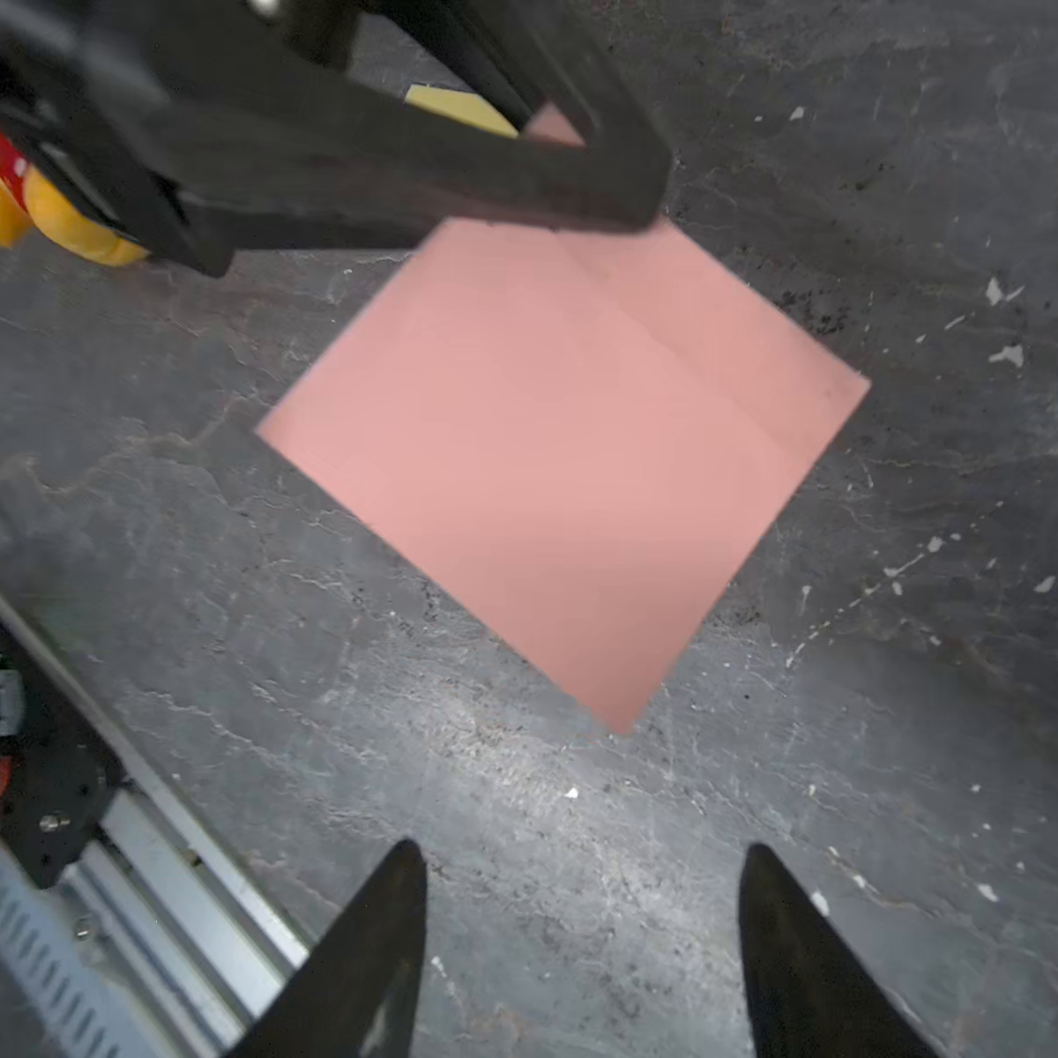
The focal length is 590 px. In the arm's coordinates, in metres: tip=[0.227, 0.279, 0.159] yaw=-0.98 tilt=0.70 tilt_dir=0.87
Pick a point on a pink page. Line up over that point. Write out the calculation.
Pink page: pixel (569, 459)
Going straight down, the gripper lands at: (674, 744)
Offset right in the picture ≈ -0.004 m
Offset up in the picture ≈ 0.062 m
Picture right, in the arm's axes = (cos(yaw), sin(yaw)) = (cos(-0.98), sin(-0.98)) = (0.557, -0.830)
Picture up, in the arm's axes = (-sin(yaw), cos(yaw)) = (0.830, 0.557)
Move = offset right × picture right + offset up × picture up = -0.004 × (0.557, -0.830) + 0.062 × (0.830, 0.557) = (0.049, 0.038) m
New position = tip + move = (0.227, 0.279) + (0.049, 0.038) = (0.276, 0.317) m
Distance to move = √(0.049² + 0.038²) = 0.062 m
Lined up already (within 0.02 m)? 0.062 ≥ 0.02, so no
